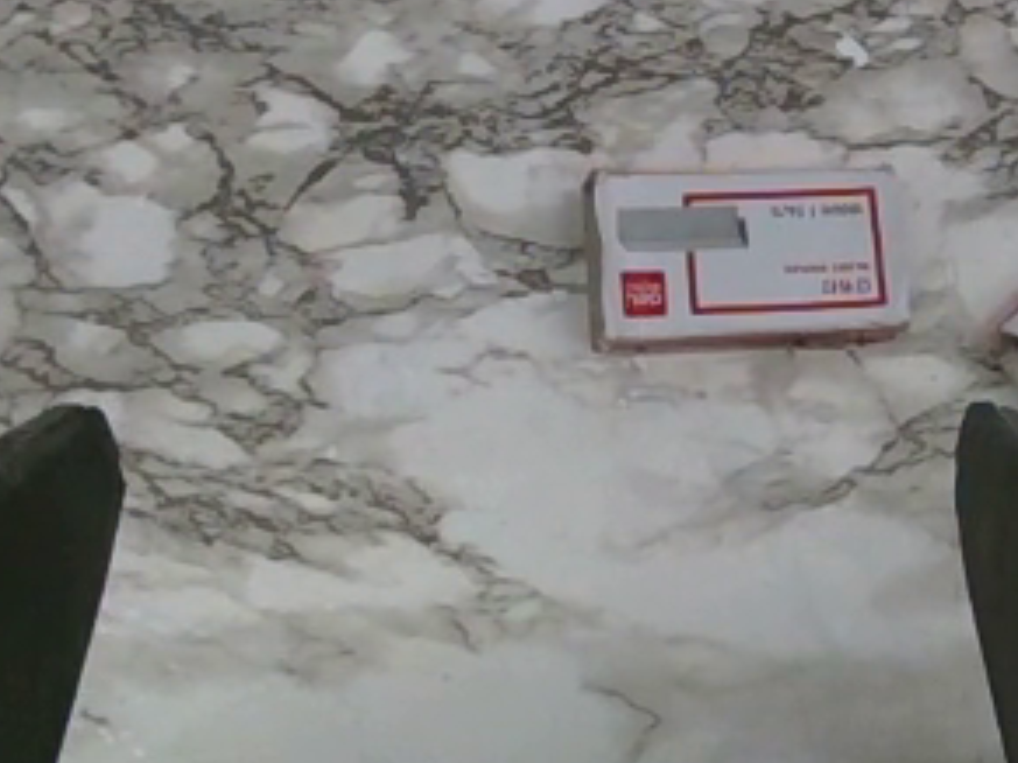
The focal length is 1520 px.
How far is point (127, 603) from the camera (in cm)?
31.5
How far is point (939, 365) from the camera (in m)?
0.343
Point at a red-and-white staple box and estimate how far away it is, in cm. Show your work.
Pixel: (750, 253)
Endpoints: (593, 261), (894, 256)
Size in pixels = √((894 − 593)² + (261 − 256)²) = 301 px
Actual size ≈ 6.6 cm
Distance = focal length × actual size ÷ size in pixels = 1520 × 6.6 ÷ 301 = 33.3 cm
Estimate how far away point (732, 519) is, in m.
0.331
